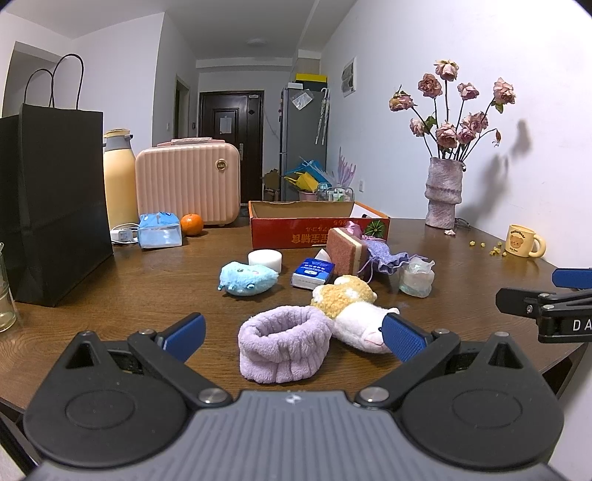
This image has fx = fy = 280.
**Would the pink sponge at 346,252 be more than 30 cm from the camera in this shot?**
yes

**Quick one: how much further out is the open red cardboard box at 318,225 than the lilac pouch at 384,255?**
About 18.3 cm.

**Quick one: depth of the tissue pack at 159,231?**
The tissue pack at 159,231 sits about 57.3 cm away.

**Estimate the real-world distance between the yellow flask at 118,184 and the open red cardboard box at 318,225.**
58.3 cm or so.

**Estimate the camera's range to the pink case at 186,184.**
Maybe 70.3 cm.

**Based on this photo, what's the distance between the lilac pouch at 384,255 and the blue plush at 245,278?**
It's about 21.6 cm.

